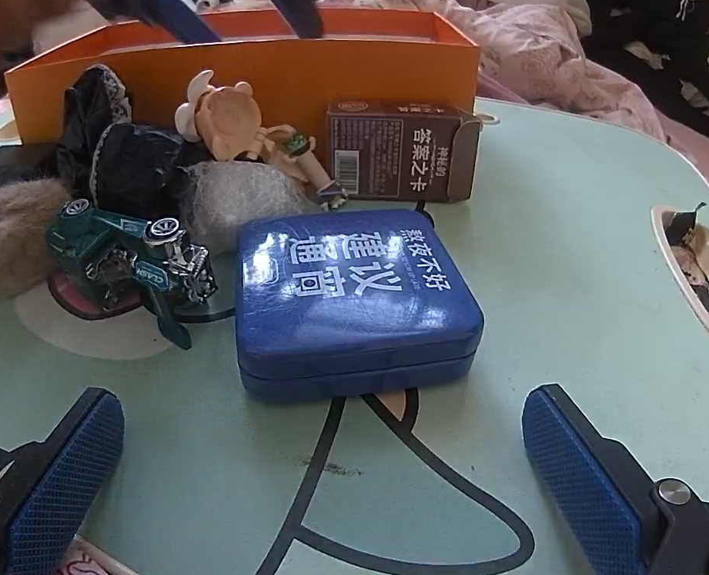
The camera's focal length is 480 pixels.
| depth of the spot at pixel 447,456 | 0.110 m |
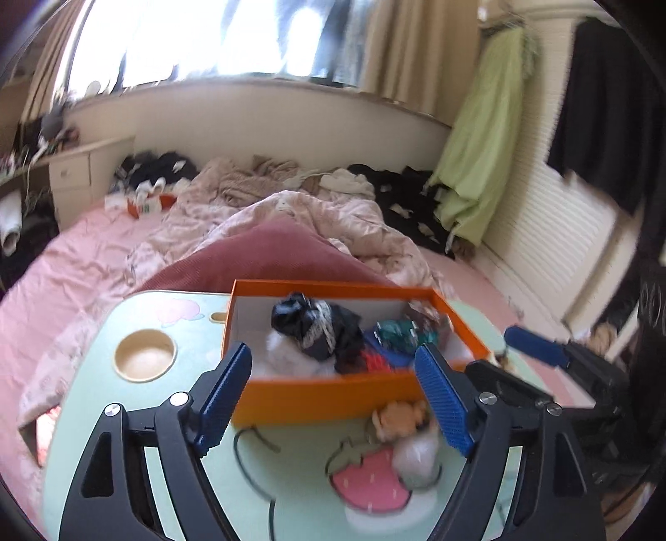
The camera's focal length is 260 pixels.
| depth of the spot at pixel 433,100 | 0.992 m |
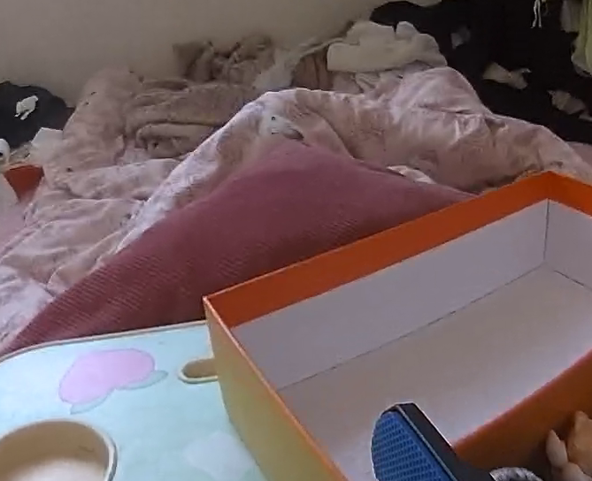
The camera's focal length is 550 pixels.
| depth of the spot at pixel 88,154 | 0.996 m |
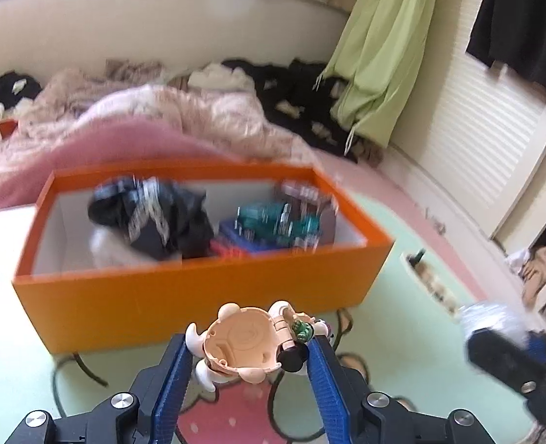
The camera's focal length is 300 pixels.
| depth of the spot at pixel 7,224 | 0.229 m |
